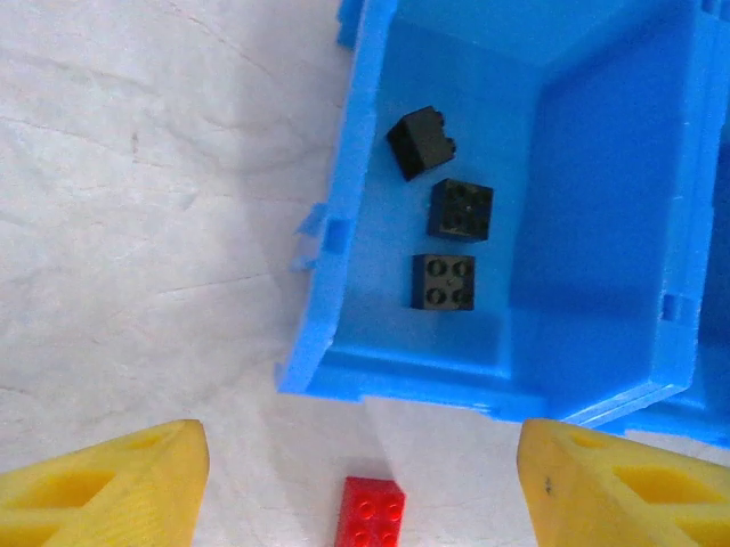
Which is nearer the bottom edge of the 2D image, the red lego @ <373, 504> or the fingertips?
The red lego @ <373, 504>
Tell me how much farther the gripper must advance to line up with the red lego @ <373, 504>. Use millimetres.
Around 96 millimetres
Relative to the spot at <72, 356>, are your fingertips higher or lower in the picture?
Lower
